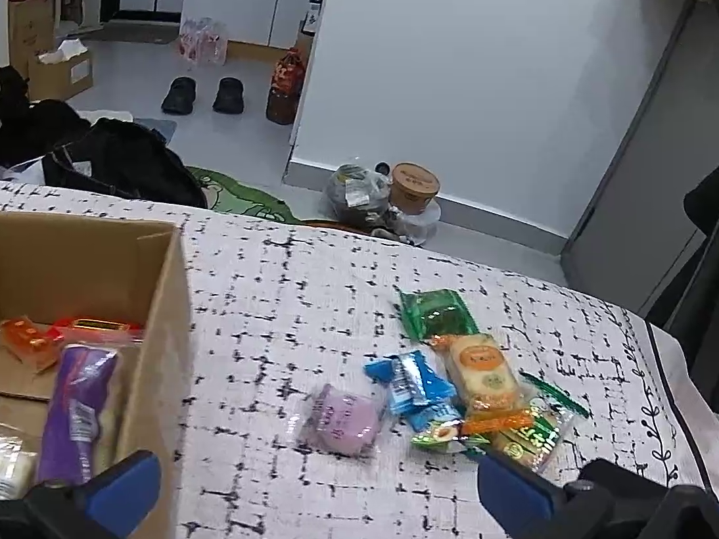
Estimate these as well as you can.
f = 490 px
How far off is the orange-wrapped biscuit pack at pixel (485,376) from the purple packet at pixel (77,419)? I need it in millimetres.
254 mm
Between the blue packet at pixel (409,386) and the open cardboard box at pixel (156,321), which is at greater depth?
the blue packet
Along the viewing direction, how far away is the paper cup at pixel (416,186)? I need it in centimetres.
123.8 cm
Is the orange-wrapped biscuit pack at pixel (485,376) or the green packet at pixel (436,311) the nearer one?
the orange-wrapped biscuit pack
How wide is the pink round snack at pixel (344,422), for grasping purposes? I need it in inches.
2.0 in
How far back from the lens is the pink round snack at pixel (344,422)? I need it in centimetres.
30.5 cm
